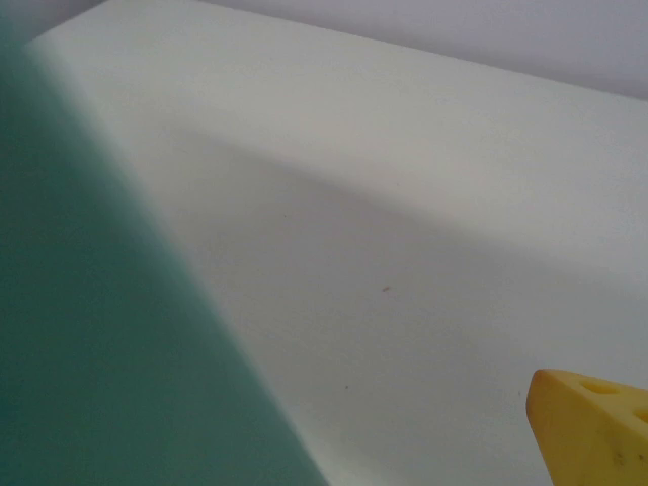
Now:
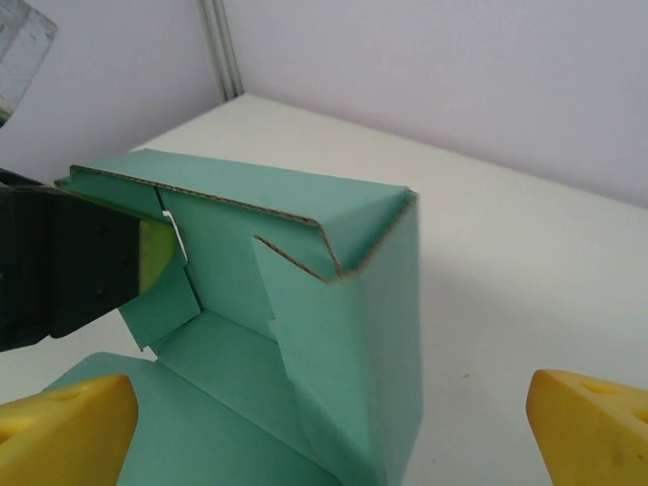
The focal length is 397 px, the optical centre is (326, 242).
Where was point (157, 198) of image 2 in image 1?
out of view
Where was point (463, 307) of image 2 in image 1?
[392, 211]
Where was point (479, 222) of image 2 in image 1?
[413, 115]
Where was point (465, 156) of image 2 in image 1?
[399, 43]
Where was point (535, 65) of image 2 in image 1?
out of view
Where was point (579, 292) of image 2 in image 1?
[522, 183]
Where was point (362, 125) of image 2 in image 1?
[282, 15]
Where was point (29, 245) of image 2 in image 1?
out of view
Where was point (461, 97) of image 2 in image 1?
out of view
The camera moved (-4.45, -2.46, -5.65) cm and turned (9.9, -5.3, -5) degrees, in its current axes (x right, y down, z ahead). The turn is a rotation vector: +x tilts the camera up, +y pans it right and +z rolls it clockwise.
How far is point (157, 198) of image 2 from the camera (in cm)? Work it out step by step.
Same point in image 1: out of view, so can't triangulate
Depth ≈ 18.8 cm
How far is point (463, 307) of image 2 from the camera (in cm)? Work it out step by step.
Same point in image 1: (392, 211)
Lens distortion: small
With the camera's turn undone = (392, 211) rotated by (-9.9, 5.3, 5) degrees = (430, 287)
Shift in x = 430 - 463 = -33 px
Pixels from centre = 430 - 326 = 104 px
Depth = (focal length × move right - pixels from centre × move ahead) / shift = (397 × (-4.45) - 104 × (-5.65)) / (-33) = (-1766.65 - (-587.6)) / (-33) = -1179.05 / (-33) = 35.7 cm
